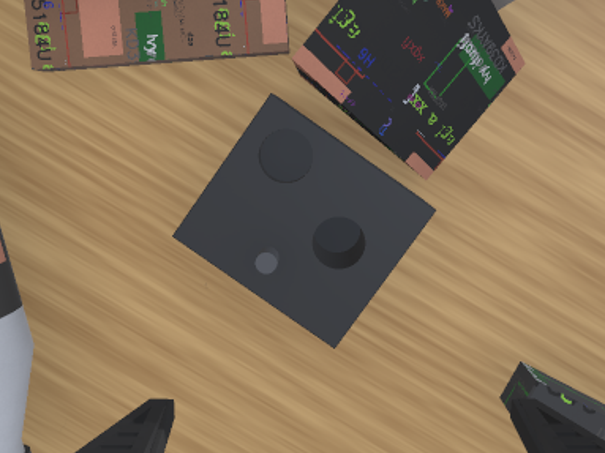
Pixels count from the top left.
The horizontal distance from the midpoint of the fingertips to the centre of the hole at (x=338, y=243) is 1.1 in.
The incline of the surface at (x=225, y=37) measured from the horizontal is 0 degrees.
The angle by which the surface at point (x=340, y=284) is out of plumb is 90 degrees.
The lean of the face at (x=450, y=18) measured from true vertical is 40 degrees.
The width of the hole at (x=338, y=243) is 0.7 in.
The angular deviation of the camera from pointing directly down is 9 degrees.
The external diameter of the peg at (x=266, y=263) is 0.3 in.
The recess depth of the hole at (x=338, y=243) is 1.2 in.
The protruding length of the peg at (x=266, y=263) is 0.4 in.
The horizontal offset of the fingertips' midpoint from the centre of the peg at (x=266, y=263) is 1.3 in.
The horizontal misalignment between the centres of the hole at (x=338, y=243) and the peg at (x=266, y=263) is 1.0 in.
